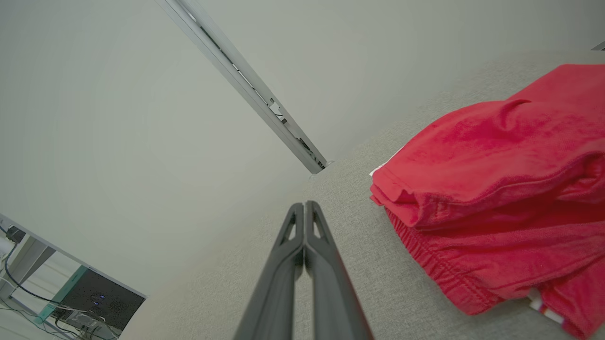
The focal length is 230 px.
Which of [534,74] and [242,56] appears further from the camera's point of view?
[242,56]

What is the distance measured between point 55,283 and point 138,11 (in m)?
2.09

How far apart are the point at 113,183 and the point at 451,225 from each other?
0.94m

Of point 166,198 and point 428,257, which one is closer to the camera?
point 428,257

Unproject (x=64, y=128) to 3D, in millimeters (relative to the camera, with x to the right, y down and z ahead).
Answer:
(-701, -118, 660)

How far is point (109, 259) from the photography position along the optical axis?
35.51 inches

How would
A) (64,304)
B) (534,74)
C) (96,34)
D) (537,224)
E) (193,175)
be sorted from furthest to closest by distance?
(64,304)
(193,175)
(96,34)
(534,74)
(537,224)

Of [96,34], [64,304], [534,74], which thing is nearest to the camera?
[534,74]

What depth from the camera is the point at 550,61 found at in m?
0.25

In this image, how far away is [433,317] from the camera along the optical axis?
15.5cm

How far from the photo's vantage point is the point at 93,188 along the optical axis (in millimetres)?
754

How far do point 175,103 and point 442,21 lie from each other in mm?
745

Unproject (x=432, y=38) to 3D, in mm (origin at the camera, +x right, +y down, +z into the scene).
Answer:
(345, -342, 595)

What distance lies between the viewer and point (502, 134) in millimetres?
179

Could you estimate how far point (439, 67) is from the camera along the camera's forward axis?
0.63 m

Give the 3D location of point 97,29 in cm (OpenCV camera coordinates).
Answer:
(-49.0, -33.6, 53.4)

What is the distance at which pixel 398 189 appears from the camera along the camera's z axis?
171 mm

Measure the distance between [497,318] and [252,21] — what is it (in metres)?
0.67

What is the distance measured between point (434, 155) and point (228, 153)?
2.069 ft

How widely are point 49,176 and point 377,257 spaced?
3.366ft

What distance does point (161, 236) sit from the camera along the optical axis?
0.87 metres

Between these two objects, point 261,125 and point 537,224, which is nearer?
point 537,224

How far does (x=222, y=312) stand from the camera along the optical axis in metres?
0.32
